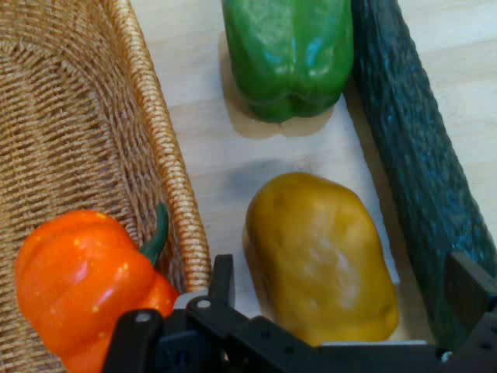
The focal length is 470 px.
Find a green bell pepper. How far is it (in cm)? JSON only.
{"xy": [287, 54], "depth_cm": 23.1}
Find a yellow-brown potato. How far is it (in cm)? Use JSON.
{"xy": [319, 264], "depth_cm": 20.1}
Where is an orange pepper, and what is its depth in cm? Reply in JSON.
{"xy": [85, 288], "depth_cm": 17.9}
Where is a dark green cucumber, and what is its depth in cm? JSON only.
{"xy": [420, 155], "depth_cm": 22.6}
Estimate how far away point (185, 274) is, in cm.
18.6
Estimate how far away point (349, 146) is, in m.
0.271
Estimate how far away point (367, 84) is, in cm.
25.3
